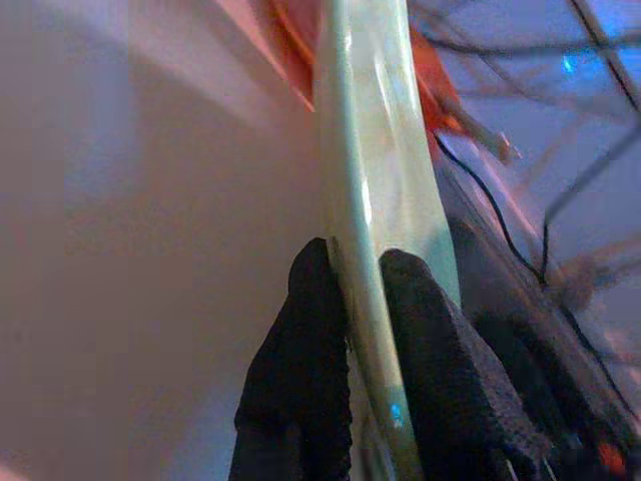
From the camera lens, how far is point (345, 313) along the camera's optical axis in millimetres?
73

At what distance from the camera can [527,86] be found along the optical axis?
1.442ft

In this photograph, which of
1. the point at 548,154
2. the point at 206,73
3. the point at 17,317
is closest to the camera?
the point at 17,317

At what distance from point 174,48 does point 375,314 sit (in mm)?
160

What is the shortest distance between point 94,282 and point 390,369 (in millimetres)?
82

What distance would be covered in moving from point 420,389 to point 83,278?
88 millimetres

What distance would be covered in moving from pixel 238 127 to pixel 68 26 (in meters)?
0.071

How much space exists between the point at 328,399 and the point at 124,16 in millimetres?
171

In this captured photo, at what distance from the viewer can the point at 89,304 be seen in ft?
0.336

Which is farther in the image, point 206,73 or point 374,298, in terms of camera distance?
point 206,73

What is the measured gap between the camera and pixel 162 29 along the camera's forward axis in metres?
0.174

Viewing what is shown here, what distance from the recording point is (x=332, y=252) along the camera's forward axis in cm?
8.2

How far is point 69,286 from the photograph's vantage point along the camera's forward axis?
10.1 cm

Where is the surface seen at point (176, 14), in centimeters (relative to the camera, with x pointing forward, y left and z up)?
(18.8, 6.8, 10.8)

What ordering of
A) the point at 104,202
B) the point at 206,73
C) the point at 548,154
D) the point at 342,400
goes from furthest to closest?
the point at 548,154
the point at 206,73
the point at 104,202
the point at 342,400

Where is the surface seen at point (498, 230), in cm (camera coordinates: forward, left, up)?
(47.2, -20.4, 1.7)

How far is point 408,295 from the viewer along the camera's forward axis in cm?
7.1

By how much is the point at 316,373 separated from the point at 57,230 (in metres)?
0.083

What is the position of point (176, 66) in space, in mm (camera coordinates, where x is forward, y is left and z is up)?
(170, 62, 75)

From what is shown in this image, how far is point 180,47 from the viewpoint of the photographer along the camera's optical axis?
0.582 ft

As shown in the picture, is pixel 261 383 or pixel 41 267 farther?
pixel 41 267

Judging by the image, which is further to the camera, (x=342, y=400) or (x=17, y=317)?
(x=17, y=317)

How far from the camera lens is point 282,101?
22.5cm
